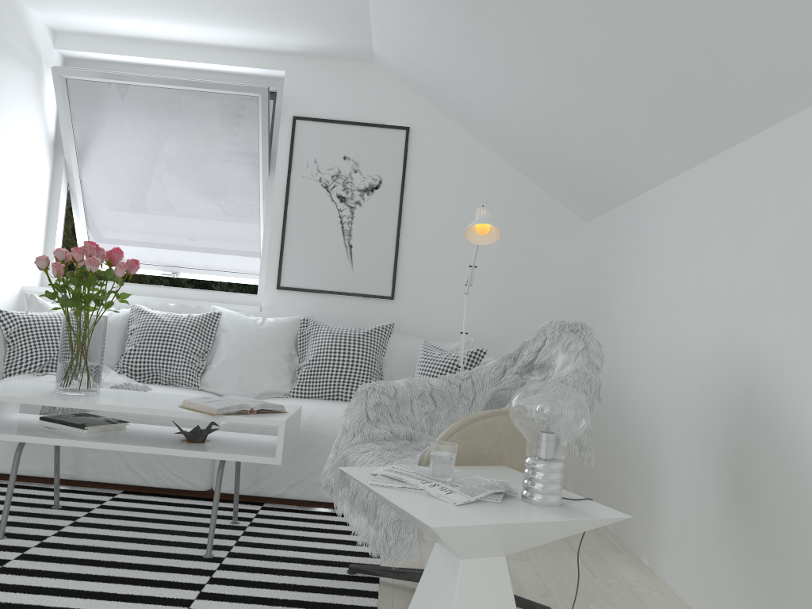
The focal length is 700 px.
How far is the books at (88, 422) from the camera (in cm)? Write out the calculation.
Edge pixels: (39, 421), (128, 422)
Physical size: about 34.5 cm
Size in pixels = sqrt((128 - 39)^2 + (422 - 421)^2) = 89 px
Depth = focal length * physical size / size in pixels = 700 * 34.5 / 89 = 271.3 cm
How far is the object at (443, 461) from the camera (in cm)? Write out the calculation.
Edge pixels: (443, 441), (443, 481)
Physical size: about 9.9 cm
Size in pixels = 481 - 441 = 40 px
Depth = focal length * physical size / size in pixels = 700 * 9.9 / 40 = 173.2 cm
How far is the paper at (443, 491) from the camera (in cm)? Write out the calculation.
Edge pixels: (376, 469), (500, 498)
Physical size: about 31.0 cm
Size in pixels = sqrt((500 - 376)^2 + (498 - 469)^2) = 127 px
Depth = focal length * physical size / size in pixels = 700 * 31.0 / 127 = 170.9 cm
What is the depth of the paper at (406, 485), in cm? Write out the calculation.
Edge pixels: (369, 482), (500, 501)
Physical size: about 32.2 cm
Size in pixels = sqrt((500 - 369)^2 + (501 - 482)^2) = 132 px
Depth = focal length * physical size / size in pixels = 700 * 32.2 / 132 = 170.8 cm
